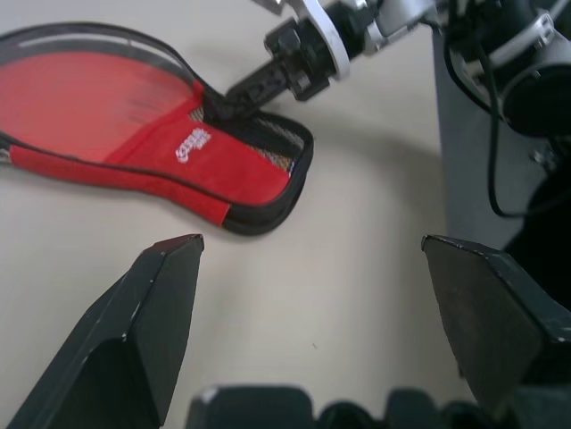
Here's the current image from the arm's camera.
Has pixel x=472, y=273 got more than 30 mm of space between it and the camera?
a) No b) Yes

b) Yes

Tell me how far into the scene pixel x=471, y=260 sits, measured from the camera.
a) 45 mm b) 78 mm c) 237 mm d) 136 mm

b) 78 mm

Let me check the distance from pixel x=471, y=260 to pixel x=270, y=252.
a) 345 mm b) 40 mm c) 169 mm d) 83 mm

c) 169 mm

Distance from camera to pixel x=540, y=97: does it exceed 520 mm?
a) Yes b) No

b) No

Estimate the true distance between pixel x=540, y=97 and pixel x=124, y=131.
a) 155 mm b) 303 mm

b) 303 mm

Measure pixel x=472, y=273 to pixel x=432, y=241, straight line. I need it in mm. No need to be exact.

24 mm

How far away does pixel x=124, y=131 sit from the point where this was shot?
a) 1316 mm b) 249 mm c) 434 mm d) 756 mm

b) 249 mm

